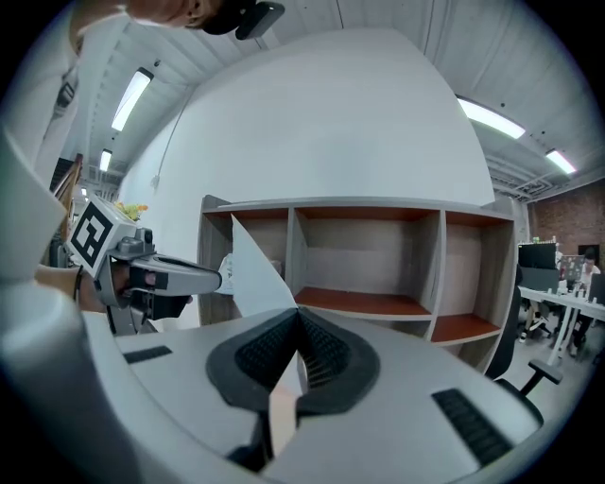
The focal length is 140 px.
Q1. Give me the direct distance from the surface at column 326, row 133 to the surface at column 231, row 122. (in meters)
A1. 0.557

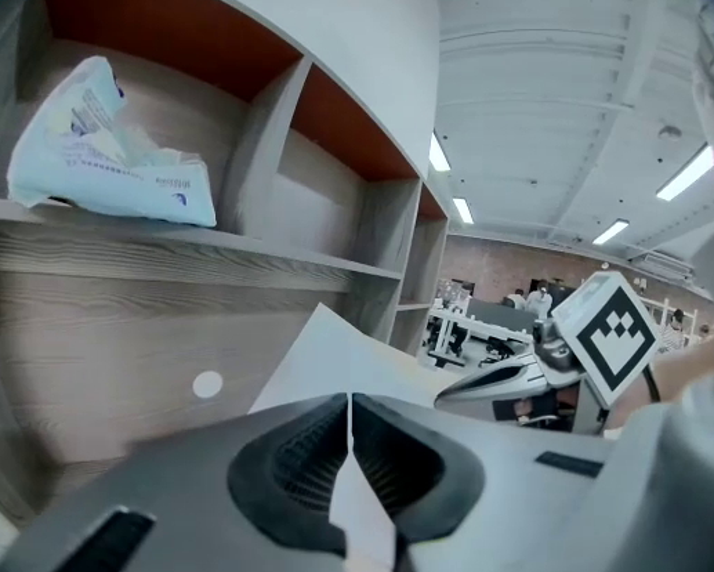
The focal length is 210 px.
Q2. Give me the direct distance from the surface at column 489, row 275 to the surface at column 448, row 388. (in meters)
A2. 5.346

